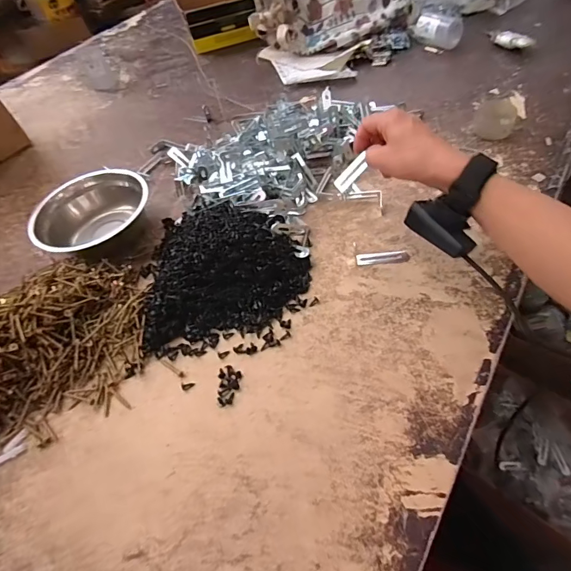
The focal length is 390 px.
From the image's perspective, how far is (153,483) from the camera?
1.208ft

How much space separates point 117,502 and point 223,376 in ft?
0.445

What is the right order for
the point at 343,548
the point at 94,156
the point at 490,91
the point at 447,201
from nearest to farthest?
the point at 343,548 < the point at 447,201 < the point at 490,91 < the point at 94,156

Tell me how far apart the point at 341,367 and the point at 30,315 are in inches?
13.00

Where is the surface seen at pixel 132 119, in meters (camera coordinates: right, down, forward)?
(-0.292, -0.322, 0.756)

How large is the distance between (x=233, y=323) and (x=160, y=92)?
23.92 inches

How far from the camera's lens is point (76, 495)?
0.377 metres

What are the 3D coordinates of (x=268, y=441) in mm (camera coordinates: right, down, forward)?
(-14, 141, 367)

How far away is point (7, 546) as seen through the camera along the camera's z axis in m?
0.363

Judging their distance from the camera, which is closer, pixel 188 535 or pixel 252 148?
pixel 188 535

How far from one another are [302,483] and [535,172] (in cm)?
48.6

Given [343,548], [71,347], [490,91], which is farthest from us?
[490,91]

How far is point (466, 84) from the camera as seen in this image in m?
0.661

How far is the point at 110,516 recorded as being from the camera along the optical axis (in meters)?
0.360

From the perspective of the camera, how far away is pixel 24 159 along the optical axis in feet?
2.442

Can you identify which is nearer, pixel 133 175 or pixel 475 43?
pixel 133 175

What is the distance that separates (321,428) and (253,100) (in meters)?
0.627

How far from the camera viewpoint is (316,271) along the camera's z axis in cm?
47.5

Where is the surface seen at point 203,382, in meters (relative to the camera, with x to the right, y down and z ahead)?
(-0.083, 0.097, 0.414)

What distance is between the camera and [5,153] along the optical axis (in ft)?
2.471

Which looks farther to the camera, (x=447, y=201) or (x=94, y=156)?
(x=94, y=156)

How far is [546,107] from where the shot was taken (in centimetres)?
57.2

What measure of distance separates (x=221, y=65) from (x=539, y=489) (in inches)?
43.63
